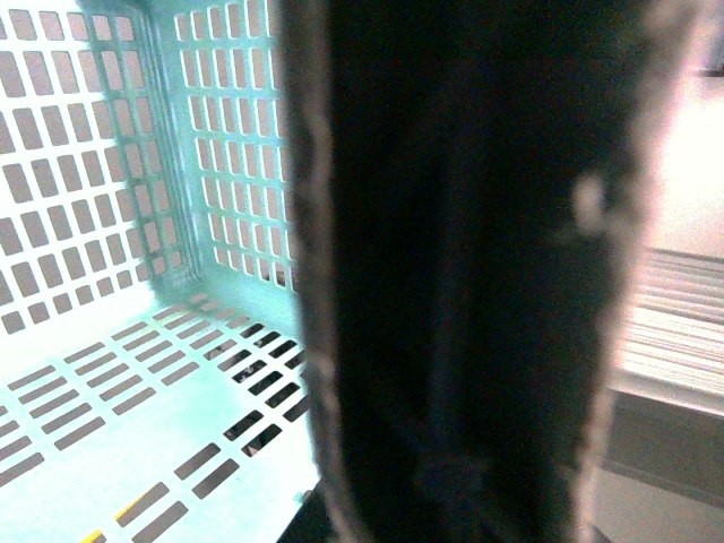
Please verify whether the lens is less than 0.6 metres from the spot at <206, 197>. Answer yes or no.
Yes.
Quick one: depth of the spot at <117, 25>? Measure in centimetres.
25.7 centimetres.
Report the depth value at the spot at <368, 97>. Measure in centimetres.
7.0 centimetres.
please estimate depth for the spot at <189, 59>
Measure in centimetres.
26.7 centimetres.
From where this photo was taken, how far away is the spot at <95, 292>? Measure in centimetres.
29.2 centimetres.
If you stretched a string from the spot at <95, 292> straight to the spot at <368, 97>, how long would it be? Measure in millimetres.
285 millimetres.
